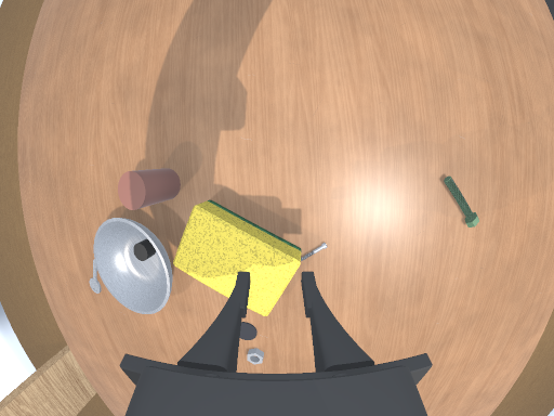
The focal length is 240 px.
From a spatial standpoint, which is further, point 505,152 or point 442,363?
point 442,363

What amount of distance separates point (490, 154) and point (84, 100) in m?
0.428

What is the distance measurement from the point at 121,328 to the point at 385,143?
1.217 ft

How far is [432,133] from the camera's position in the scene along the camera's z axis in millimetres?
161

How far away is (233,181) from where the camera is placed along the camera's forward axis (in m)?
0.190

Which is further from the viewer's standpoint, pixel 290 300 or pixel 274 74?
pixel 290 300

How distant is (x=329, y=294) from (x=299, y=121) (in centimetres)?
14.6

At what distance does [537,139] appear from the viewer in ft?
0.455

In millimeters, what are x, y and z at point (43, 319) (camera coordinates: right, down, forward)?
(-2225, 1058, 1323)

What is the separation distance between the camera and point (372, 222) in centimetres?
18.1

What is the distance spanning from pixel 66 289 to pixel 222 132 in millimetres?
348

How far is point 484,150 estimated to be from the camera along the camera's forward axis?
0.508 ft

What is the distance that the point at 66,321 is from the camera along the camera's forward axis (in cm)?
27.6

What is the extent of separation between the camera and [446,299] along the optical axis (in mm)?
184

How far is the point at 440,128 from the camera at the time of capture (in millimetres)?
159

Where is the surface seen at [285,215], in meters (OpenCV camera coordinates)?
(0.006, 0.006, 0.189)
